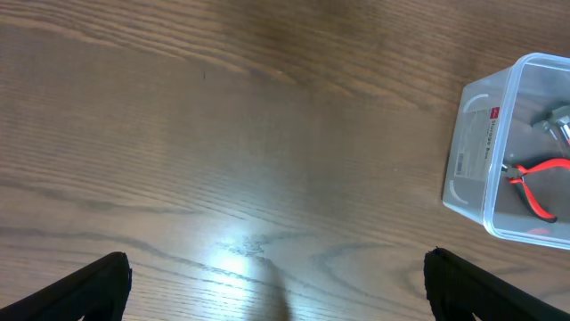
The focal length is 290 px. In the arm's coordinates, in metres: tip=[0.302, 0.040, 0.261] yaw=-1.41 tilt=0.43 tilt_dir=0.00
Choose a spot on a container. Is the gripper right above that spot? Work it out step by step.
Container: pixel (509, 101)
Where the gripper would land: (270, 184)
Offset right in the image ≈ 0.236 m
Offset up in the image ≈ 0.092 m
Image right, in the arm's axes = (cos(yaw), sin(yaw)) = (cos(-1.41), sin(-1.41)) = (0.160, -0.987)
Image up, in the arm's axes = (-sin(yaw), cos(yaw)) = (0.987, 0.160)
Move = offset right · image right + offset up · image up = 0.236 · (0.160, -0.987) + 0.092 · (0.987, 0.160) = (0.129, -0.218) m
Goal = tip + move = (0.302, 0.040) + (0.129, -0.218) = (0.431, -0.178) m
Length of the move = √(0.129² + (-0.218)²) = 0.253 m
Lined up (within 0.02 m)? 0.253 ≥ 0.02, so no
